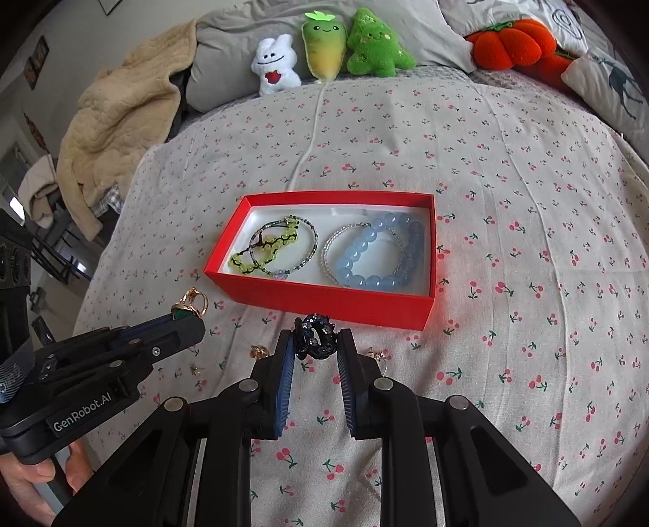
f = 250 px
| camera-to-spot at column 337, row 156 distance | 30.0 centimeters |
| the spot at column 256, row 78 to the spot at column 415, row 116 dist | 52.1 centimeters |
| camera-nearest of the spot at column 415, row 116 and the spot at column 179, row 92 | the spot at column 415, row 116 |
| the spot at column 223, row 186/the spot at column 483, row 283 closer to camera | the spot at column 483, row 283 |
